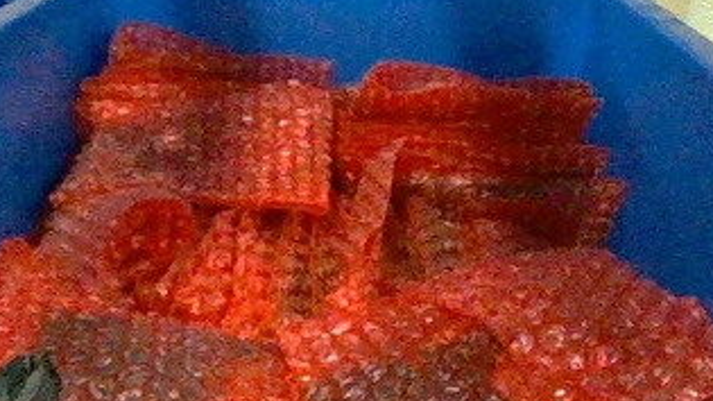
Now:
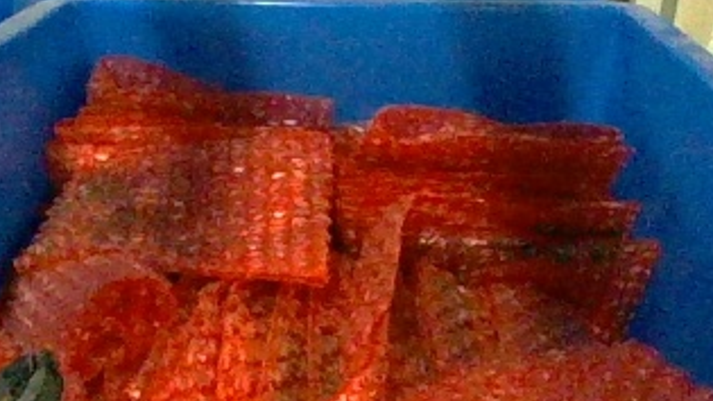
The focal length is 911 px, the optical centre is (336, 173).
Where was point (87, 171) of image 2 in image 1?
[111, 122]
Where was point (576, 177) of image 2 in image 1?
[551, 126]
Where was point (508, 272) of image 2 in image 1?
[489, 208]
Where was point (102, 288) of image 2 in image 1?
[132, 208]
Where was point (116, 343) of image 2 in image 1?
[144, 258]
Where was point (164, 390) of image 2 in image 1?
[188, 287]
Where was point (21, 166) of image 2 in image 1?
[51, 117]
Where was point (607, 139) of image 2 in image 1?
[579, 91]
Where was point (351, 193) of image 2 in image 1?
[349, 139]
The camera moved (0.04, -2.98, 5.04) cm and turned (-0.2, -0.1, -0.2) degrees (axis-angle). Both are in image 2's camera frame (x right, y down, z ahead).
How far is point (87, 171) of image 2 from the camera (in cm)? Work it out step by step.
Same point in image 1: (111, 122)
Lens distortion: small
Corrected for the turn = (111, 122) rotated by (0.2, 0.1, 0.2) degrees = (113, 118)
Parallax in y = 118 - 171 = -53 px
Pixels from centre = 118 - 173 = -55 px
Depth = (focal length × move down - pixels from centre × move ahead) / parallax = (911 × (-2.98) - (-55) × 5.04) / (-53) = (-2714.78 - (-277.2)) / (-53) = -2437.58 / (-53) = 46.0 cm
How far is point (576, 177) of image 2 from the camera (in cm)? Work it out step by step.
Same point in image 1: (551, 126)
Lens distortion: small
Corrected for the turn = (551, 126) rotated by (0.2, 0.1, 0.2) degrees = (553, 124)
Parallax in y = 124 - 177 = -53 px
Pixels from centre = 124 - 173 = -49 px
Depth = (focal length × move down - pixels from centre × move ahead) / parallax = (911 × (-2.98) - (-49) × 5.04) / (-53) = (-2714.78 - (-246.96)) / (-53) = -2467.82 / (-53) = 46.6 cm
